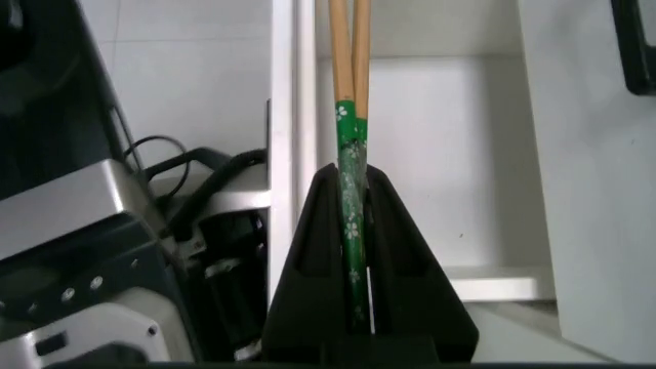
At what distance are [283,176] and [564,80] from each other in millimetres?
205

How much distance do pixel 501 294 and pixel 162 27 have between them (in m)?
0.902

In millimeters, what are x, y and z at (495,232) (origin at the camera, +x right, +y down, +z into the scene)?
(202, 56, 393)

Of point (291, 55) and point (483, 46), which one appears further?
point (483, 46)

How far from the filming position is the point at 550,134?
24.0cm

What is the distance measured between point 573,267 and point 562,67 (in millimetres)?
137

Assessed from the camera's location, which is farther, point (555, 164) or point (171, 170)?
point (171, 170)

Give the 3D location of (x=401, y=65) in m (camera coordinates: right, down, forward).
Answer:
(0.099, -0.155, 0.431)

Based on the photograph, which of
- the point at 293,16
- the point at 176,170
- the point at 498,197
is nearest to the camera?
the point at 293,16

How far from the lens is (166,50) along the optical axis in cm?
80.0

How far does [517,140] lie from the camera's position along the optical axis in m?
0.403

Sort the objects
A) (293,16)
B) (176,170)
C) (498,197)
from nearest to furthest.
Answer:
(293,16)
(498,197)
(176,170)

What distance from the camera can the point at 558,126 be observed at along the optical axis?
0.233 m

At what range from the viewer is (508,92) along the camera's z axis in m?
0.411

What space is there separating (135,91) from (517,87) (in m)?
0.783

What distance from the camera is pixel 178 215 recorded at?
21.06 inches

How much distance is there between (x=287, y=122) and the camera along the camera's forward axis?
0.808 feet

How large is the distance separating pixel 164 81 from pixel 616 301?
2.824 feet

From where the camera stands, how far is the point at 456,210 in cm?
40.2

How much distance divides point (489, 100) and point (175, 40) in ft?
2.393

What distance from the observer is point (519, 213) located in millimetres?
393

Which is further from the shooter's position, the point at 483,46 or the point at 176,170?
the point at 176,170

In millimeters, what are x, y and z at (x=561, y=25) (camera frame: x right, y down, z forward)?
(163, -110, 227)
